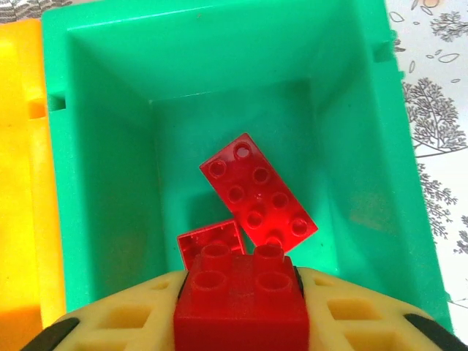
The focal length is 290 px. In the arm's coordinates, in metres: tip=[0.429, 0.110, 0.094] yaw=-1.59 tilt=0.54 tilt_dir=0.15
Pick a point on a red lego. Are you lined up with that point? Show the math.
Red lego: pixel (241, 293)
Going straight down, the gripper lands at: (239, 284)
Offset right in the image ~ 0.002 m
Offset up in the image ~ 0.004 m
Image right, in the arm's axes = (cos(yaw), sin(yaw)) = (cos(-1.59), sin(-1.59)) = (-0.019, -1.000)
Image up, in the arm's axes = (-sin(yaw), cos(yaw)) = (1.000, -0.019)
Move = offset right * image right + offset up * image up = 0.002 * (-0.019, -1.000) + 0.004 * (1.000, -0.019) = (0.004, -0.002) m
New position = tip + move = (0.429, 0.110) + (0.004, -0.002) = (0.433, 0.108) m
Distance to move = sqrt(0.004**2 + (-0.002)**2) = 0.004 m
Lined up (within 0.02 m)? 0.004 < 0.02, so yes
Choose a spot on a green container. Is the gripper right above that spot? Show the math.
Green container: pixel (103, 146)
Going straight down, the gripper lands at: (239, 284)
Offset right in the image ~ -0.057 m
Offset up in the image ~ 0.051 m
Image right, in the arm's axes = (cos(yaw), sin(yaw)) = (cos(-1.59), sin(-1.59)) = (-0.019, -1.000)
Image up, in the arm's axes = (-sin(yaw), cos(yaw)) = (1.000, -0.019)
Move = offset right * image right + offset up * image up = -0.057 * (-0.019, -1.000) + 0.051 * (1.000, -0.019) = (0.052, 0.056) m
New position = tip + move = (0.429, 0.110) + (0.052, 0.056) = (0.481, 0.166) m
Distance to move = sqrt(0.052**2 + 0.056**2) = 0.076 m
Lined up (within 0.02 m)? 0.076 >= 0.02, so no
